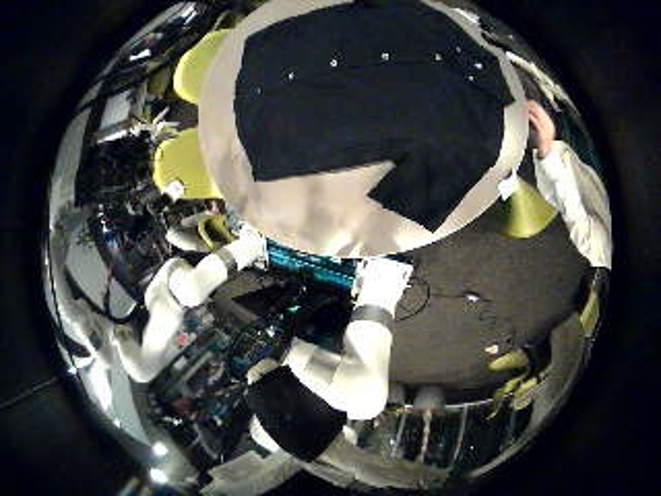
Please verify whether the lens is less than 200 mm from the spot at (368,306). No.
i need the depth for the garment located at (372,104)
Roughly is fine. 196 mm.
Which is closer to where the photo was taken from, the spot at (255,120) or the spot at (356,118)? The spot at (356,118).
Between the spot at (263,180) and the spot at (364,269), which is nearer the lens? The spot at (263,180).
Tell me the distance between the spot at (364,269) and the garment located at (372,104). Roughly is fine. 372 mm.
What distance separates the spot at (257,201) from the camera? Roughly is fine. 393 mm.
